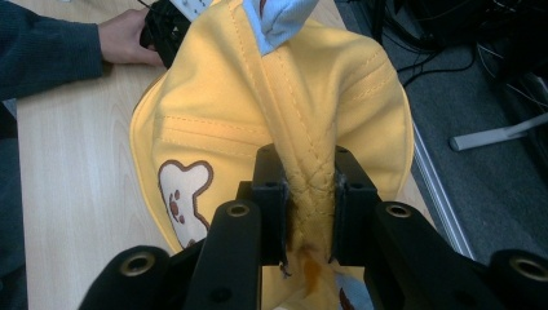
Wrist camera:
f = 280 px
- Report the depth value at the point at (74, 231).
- roughly 36.7 cm
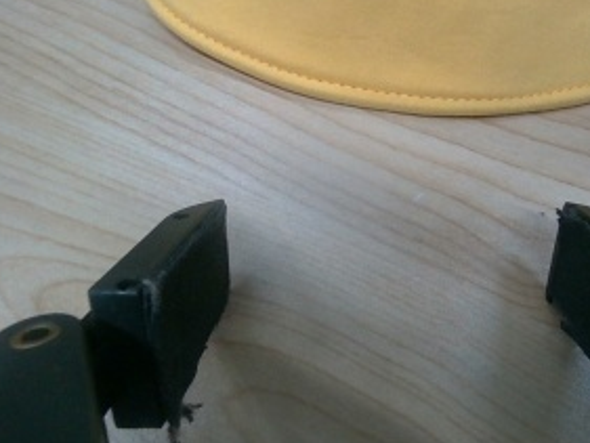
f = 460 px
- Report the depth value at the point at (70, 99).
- roughly 14.0 cm
